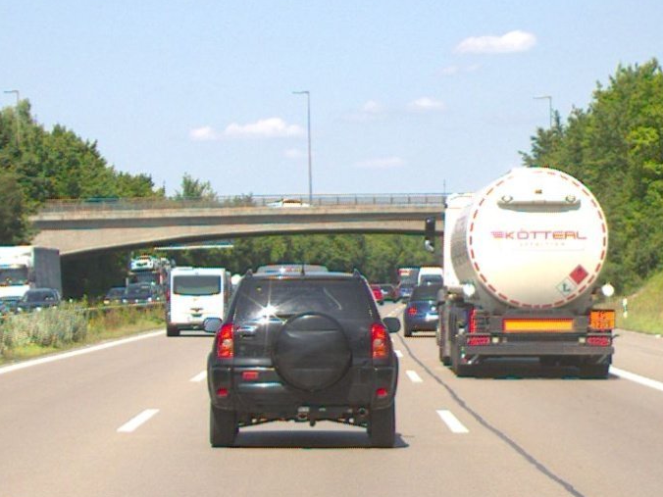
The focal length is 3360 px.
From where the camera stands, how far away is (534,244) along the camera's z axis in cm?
5313

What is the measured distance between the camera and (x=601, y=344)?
52857 millimetres

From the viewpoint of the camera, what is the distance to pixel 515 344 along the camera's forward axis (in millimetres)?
52880

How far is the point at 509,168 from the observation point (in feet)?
175

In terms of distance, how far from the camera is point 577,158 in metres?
53.2

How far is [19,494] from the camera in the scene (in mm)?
23985

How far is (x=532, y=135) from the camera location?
53325 mm

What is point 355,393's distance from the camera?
29.8m

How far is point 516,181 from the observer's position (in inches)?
2079
